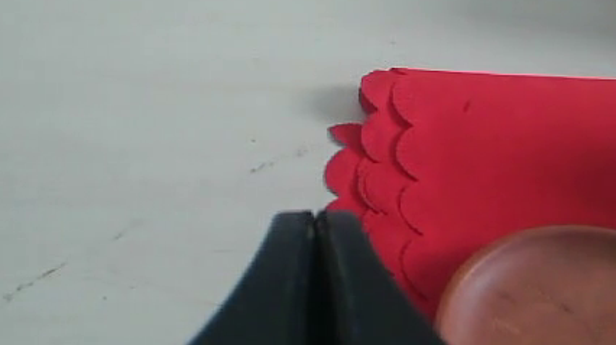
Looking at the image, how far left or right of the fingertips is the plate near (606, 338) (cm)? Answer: For the plate near (606, 338): 11.5 cm right.
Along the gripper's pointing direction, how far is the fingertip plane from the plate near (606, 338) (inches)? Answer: That'd be 5.1 in.
